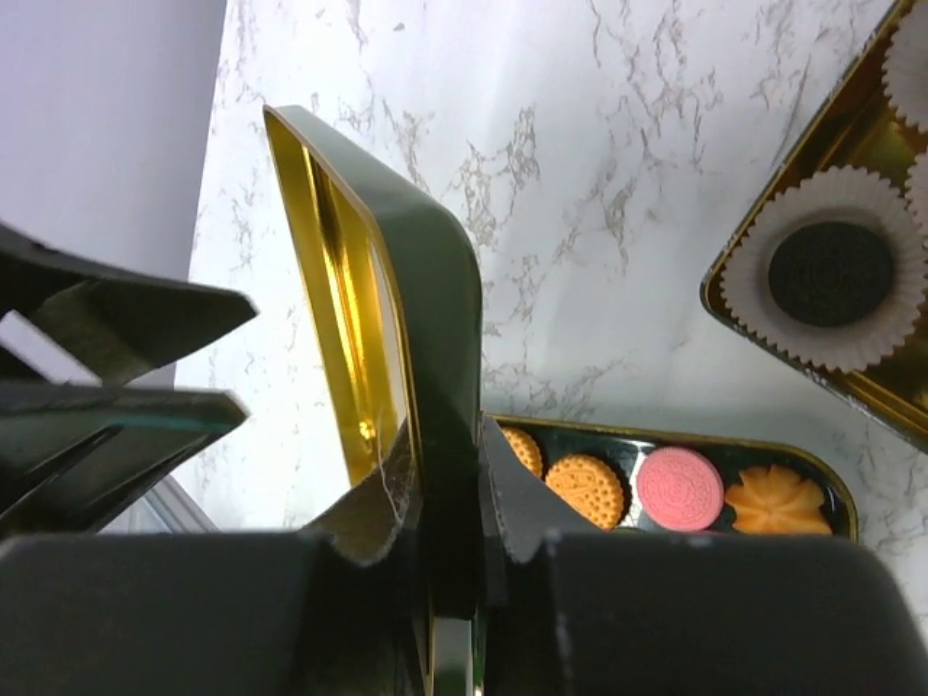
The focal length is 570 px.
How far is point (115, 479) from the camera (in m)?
0.185
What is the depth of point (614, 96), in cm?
32.3
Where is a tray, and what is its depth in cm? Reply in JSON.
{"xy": [851, 131], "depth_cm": 22.9}
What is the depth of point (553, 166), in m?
0.350
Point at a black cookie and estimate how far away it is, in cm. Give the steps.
Position in the image: (830, 276)
Edge pixels: (831, 222), (831, 326)
Size in pixels = 326 - 222 = 104 px
Physical size ≈ 4.5 cm
Depth = focal length · physical size / size in pixels = 570 · 4.5 / 104 = 24.7 cm
